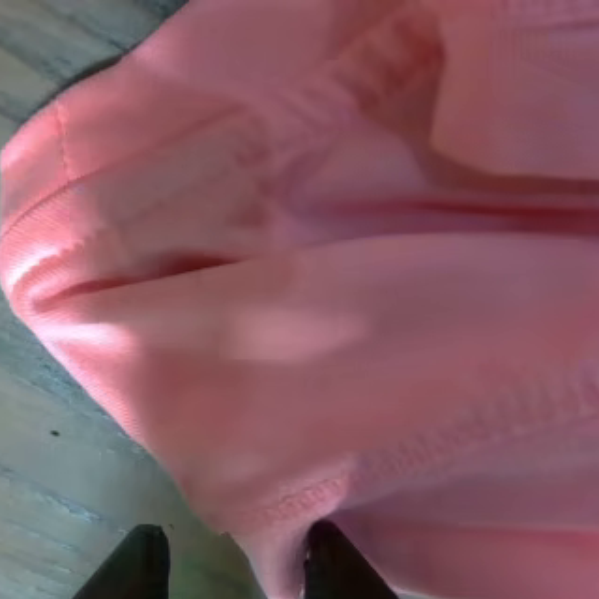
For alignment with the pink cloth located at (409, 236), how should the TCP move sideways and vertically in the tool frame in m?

right: 0.024 m, then up: 0.050 m

